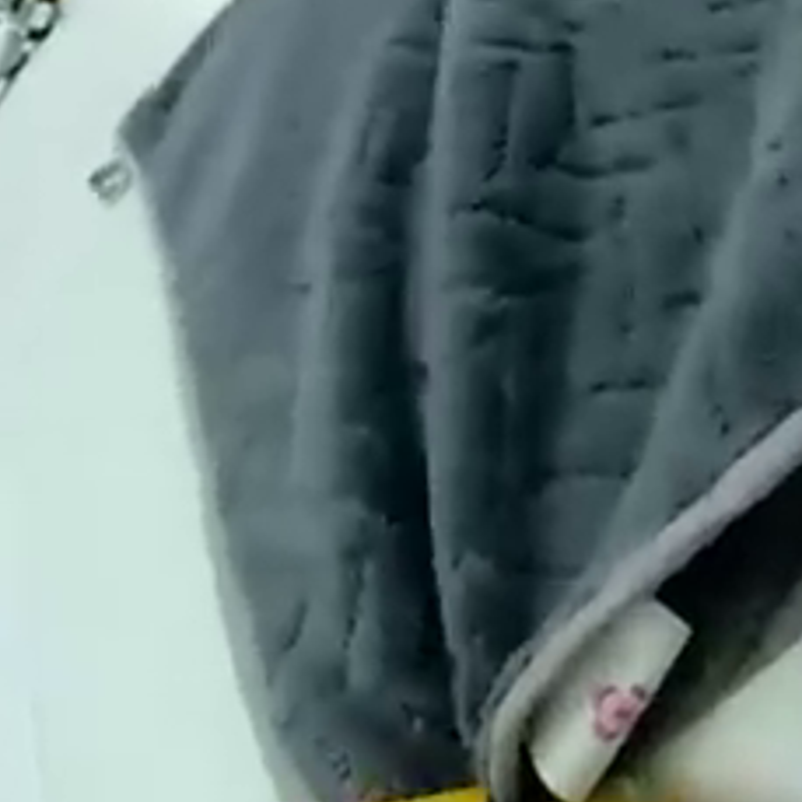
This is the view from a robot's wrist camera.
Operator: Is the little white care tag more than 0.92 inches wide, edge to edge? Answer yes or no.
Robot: No.
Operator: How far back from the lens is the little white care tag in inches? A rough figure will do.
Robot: 4 inches.
